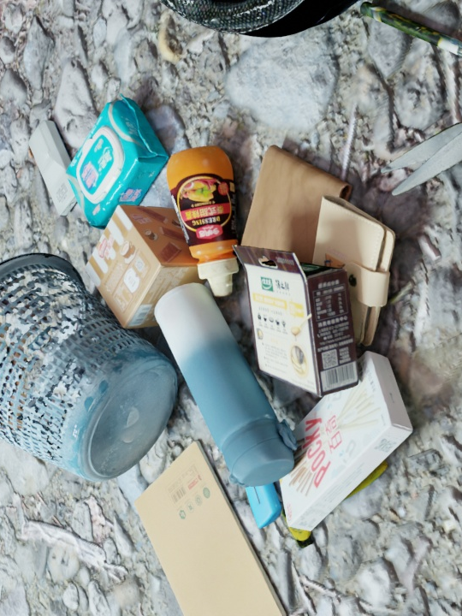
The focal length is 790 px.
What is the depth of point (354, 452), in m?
0.68
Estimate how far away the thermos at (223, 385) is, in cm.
75.9
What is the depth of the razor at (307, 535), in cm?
72.3
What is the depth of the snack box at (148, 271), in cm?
84.1
